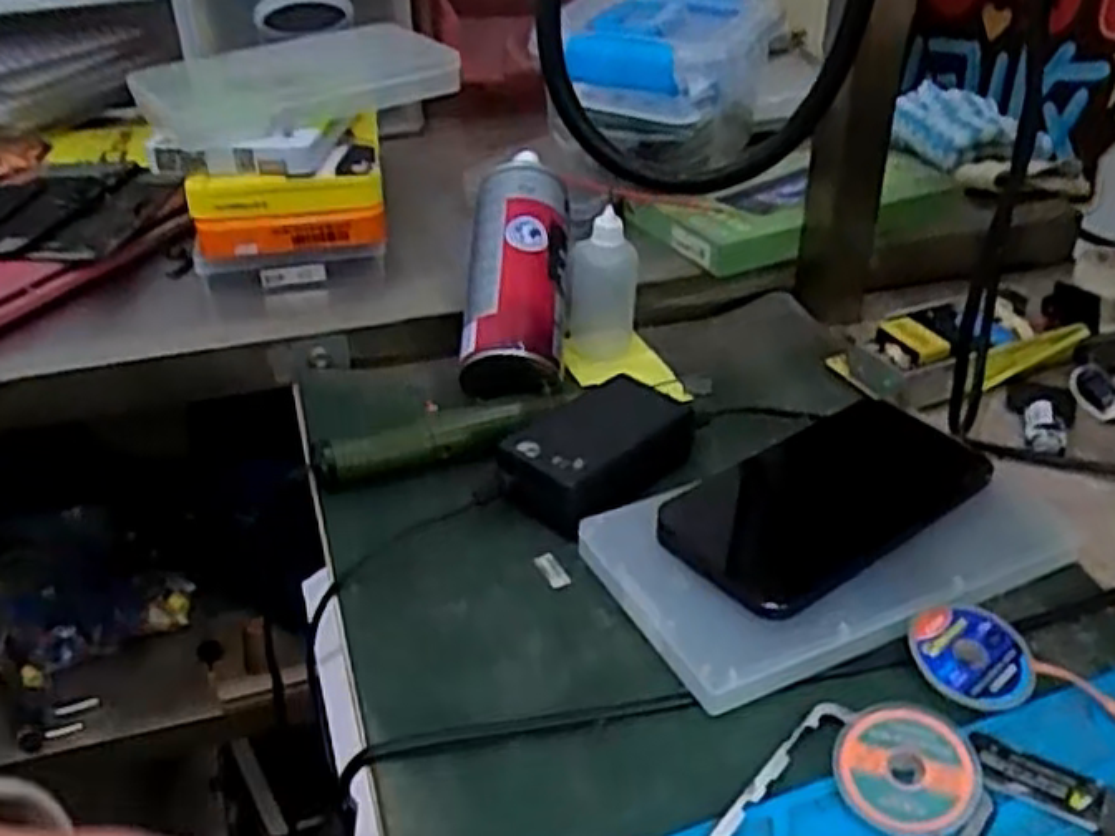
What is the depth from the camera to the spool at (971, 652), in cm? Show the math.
Edges: (912, 657), (1032, 657)
True span across the view: about 4.5 cm
Span in pixels = 1032 - 912 = 120 px
Focal length: about 1040 px
Distance = focal length * true span / span in pixels = 1040 * 4.5 / 120 = 39.0 cm
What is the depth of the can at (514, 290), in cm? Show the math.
Edges: (520, 151), (508, 396)
True span across the view: about 13.0 cm
Span in pixels = sqrt((520 - 508)^2 + (396 - 151)^2) = 245 px
Distance = focal length * true span / span in pixels = 1040 * 13.0 / 245 = 55.2 cm
